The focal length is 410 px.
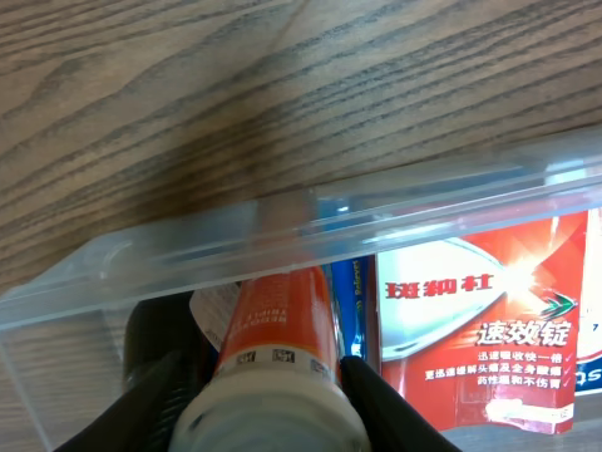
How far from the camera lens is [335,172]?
0.197 meters

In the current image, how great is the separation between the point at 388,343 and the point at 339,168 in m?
0.083

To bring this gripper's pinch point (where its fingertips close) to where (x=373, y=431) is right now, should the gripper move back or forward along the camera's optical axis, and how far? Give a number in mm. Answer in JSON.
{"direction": "back", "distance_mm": 28}

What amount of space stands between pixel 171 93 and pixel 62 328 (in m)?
0.143

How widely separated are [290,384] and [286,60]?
0.151 m

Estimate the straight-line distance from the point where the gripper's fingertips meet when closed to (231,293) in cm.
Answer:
11.2

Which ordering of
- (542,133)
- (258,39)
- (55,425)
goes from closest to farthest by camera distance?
(258,39) → (542,133) → (55,425)

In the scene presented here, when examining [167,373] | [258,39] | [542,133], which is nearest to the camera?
[167,373]

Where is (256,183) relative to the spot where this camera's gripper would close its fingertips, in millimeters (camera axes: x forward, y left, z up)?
(102, 12, 54)

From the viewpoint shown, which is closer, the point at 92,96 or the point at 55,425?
the point at 92,96

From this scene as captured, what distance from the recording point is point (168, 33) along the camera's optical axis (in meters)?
0.174

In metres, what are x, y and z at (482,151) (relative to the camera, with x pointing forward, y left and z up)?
(0.198, -0.084, 0.035)

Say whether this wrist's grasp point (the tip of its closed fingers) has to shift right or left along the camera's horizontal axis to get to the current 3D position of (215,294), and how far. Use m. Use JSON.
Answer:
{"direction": "left", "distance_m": 0.035}

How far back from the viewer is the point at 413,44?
18.2 cm

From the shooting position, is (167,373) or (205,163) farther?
(205,163)

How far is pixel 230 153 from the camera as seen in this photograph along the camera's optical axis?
0.628 feet

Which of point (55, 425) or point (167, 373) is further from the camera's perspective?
point (55, 425)

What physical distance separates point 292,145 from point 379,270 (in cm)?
7.6

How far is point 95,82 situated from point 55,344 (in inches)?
5.76

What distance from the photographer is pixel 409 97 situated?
0.619ft

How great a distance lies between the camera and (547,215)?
155 millimetres

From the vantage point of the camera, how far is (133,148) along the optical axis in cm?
18.8

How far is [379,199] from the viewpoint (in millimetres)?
201

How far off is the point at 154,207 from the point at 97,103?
0.055m

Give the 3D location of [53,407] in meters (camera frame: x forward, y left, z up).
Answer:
(0.231, 0.149, -0.109)

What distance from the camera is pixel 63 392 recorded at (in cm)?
22.8

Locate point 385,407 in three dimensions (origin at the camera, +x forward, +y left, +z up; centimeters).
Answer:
(6.8, -1.4, -3.0)
